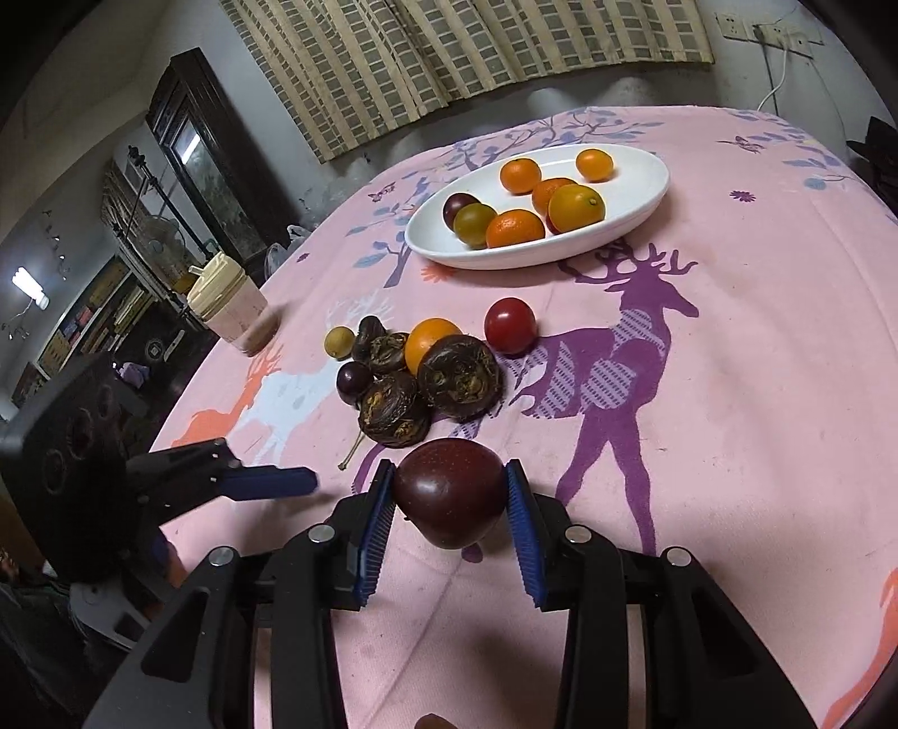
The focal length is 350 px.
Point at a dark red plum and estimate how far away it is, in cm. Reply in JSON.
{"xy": [447, 494], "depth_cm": 10.1}
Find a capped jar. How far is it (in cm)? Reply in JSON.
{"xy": [230, 303], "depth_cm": 33.2}
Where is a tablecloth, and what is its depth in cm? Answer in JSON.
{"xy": [730, 393], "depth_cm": 12.1}
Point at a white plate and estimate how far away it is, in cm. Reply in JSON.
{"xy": [646, 208], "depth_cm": 18.4}
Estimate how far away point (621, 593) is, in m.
0.055
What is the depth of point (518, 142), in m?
0.462
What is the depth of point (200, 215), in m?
1.439
